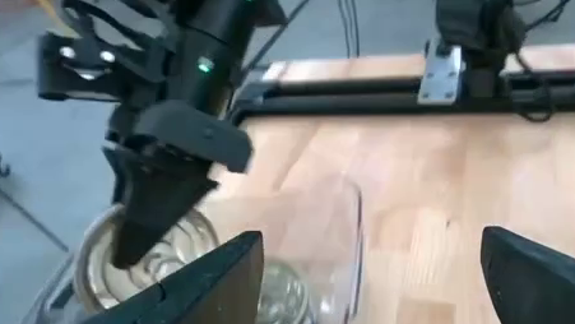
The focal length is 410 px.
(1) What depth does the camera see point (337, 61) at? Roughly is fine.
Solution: Estimated at 72 centimetres.
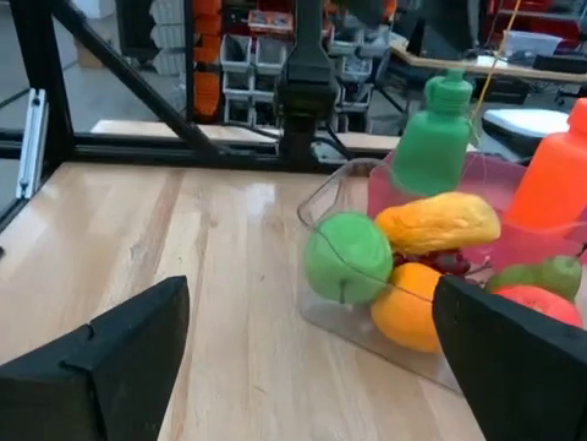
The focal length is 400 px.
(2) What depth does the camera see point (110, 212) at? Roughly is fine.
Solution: Estimated at 49 centimetres.
